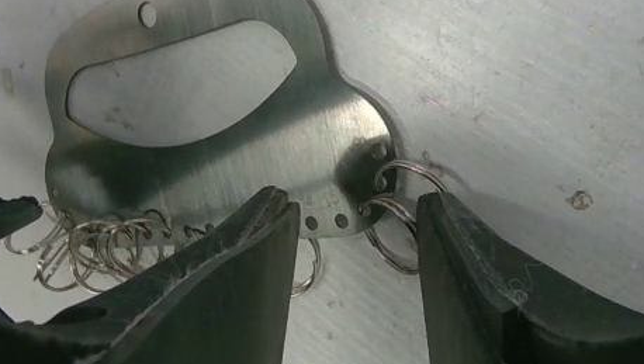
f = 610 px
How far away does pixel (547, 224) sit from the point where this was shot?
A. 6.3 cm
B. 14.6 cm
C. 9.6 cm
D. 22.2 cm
B. 14.6 cm
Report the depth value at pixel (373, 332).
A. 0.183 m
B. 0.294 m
A. 0.183 m
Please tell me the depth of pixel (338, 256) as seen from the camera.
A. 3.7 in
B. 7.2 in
B. 7.2 in
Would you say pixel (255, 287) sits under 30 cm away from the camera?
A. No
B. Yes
B. Yes
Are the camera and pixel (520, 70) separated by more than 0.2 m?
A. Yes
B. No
B. No
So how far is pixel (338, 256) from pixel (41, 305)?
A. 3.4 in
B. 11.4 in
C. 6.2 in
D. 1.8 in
C. 6.2 in
